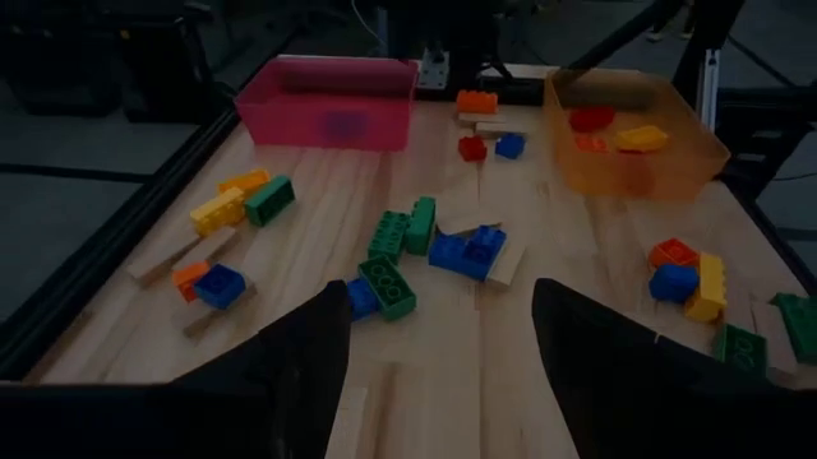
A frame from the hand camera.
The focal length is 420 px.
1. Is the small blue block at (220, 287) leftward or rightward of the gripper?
Left
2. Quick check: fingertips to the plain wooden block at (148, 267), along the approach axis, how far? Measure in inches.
11.4 inches
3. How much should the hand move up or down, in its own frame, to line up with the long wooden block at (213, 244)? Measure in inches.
Down 4.3 inches
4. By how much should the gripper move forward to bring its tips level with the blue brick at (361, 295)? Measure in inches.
9.9 inches
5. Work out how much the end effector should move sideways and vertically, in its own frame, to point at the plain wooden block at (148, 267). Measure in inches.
Left 11.2 inches / down 4.8 inches
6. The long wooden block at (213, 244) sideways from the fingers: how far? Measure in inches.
Left 8.9 inches
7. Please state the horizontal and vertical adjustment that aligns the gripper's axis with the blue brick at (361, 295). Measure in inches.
Left 2.3 inches / down 5.2 inches
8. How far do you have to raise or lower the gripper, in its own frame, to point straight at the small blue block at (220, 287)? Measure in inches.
Down 4.7 inches
